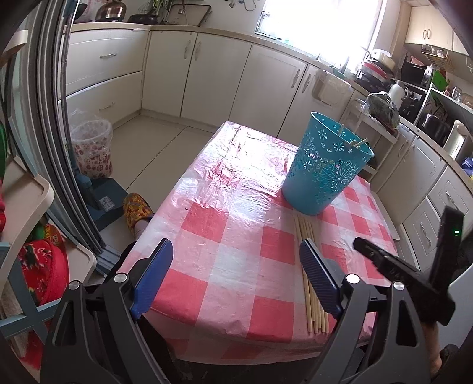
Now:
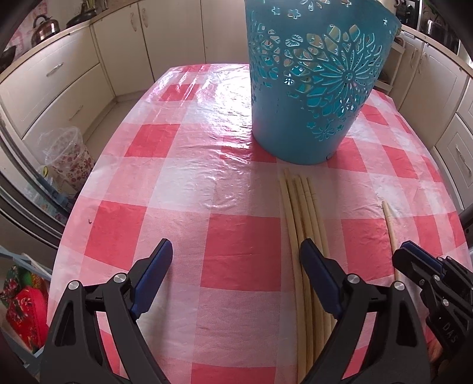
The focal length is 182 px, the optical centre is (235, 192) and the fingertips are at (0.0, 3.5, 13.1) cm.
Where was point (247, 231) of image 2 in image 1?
[280, 236]
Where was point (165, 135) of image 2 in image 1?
[234, 175]
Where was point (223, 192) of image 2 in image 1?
[268, 216]
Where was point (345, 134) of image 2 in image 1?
[329, 203]
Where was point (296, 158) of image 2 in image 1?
[303, 210]
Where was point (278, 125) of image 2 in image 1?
[301, 192]
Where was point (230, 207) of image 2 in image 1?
[272, 224]
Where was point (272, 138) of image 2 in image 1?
[295, 197]
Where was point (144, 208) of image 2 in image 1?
[227, 212]
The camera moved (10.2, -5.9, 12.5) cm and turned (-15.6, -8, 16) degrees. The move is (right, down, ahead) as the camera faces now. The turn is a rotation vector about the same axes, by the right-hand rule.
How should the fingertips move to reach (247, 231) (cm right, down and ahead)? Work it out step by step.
Match in image 1: (280, 236)
Lens distortion: small
With the camera's turn undone = (280, 236) rotated by (15.6, 8, -16) degrees = (311, 169)
Shift in x = 311 - 247 = 64 px
Pixels from centre = 311 - 235 = 76 px
Depth = (focal length · move right - pixels from centre · move ahead) / shift = (182 · 10.2 - 76 · 12.5) / 64 = (1856.4 - 950) / 64 = 906.4 / 64 = 14.2 cm
Right of the camera = (x - centre x) · depth / focal length = (247 - 235) · 14.2 / 182 = 0.9 cm
Down from the camera = (y - centre y) · depth / focal length = (231 - 192) · 14.2 / 182 = 3.0 cm
From the fingertips = (right, down, depth) - fingertips = (0.9, 3.0, 14.2) - (0.0, 3.5, 13.1) = (0.9, -0.5, 1.1) cm
Between the fingers? maybe
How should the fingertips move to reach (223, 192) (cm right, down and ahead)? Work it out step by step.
Match in image 1: (268, 216)
Lens distortion: small
With the camera's turn undone = (268, 216) rotated by (15.6, 8, -16) degrees = (294, 152)
Shift in x = 294 - 223 = 71 px
Pixels from centre = 294 - 235 = 59 px
Depth = (focal length · move right - pixels from centre · move ahead) / shift = (182 · 10.2 - 59 · 12.5) / 71 = (1856.4 - 737.5) / 71 = 1118.9 / 71 = 15.8 cm
Right of the camera = (x - centre x) · depth / focal length = (223 - 235) · 15.8 / 182 = -1.0 cm
Down from the camera = (y - centre y) · depth / focal length = (192 - 192) · 15.8 / 182 = 0.0 cm
From the fingertips = (right, down, depth) - fingertips = (-1.0, 0.0, 15.8) - (0.0, 3.5, 13.1) = (-1.0, -3.5, 2.7) cm
Between the fingers? no
